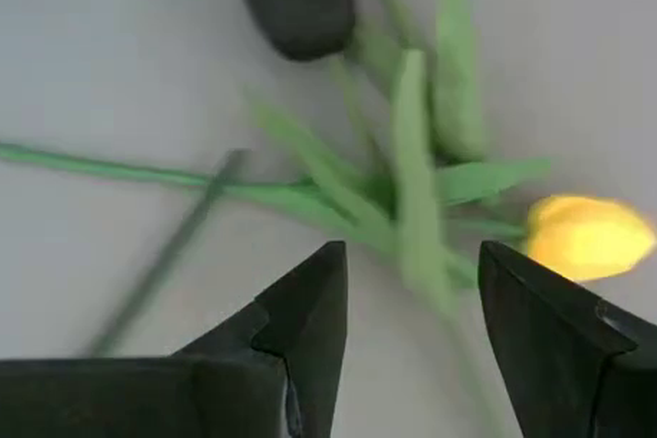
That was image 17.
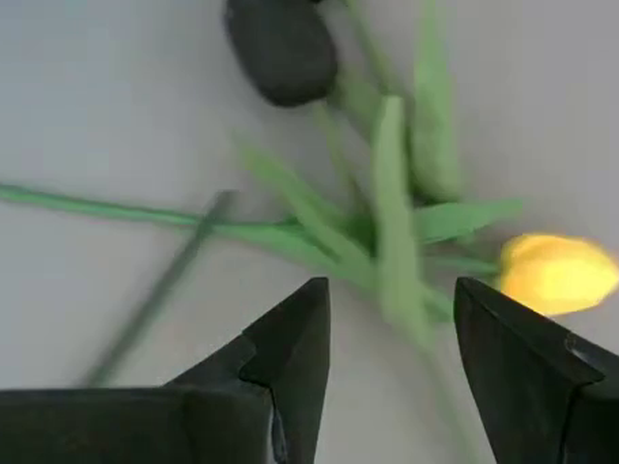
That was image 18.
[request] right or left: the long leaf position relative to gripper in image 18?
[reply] right
